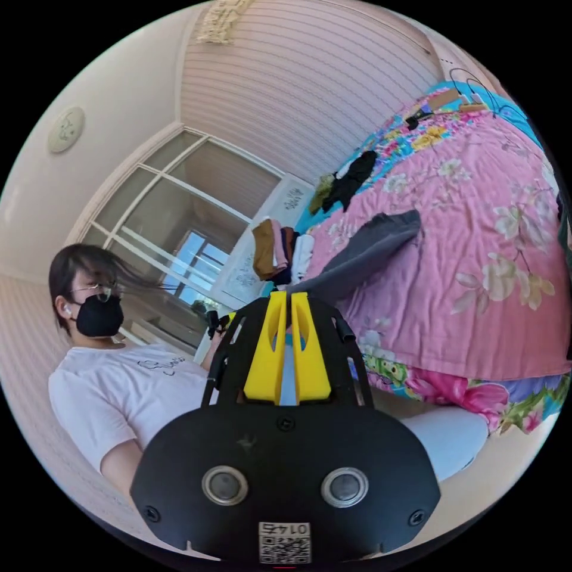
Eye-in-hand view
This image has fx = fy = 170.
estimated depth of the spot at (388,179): 49 centimetres
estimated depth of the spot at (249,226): 153 centimetres
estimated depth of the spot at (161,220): 128 centimetres
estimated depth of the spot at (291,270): 87 centimetres
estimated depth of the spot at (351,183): 82 centimetres
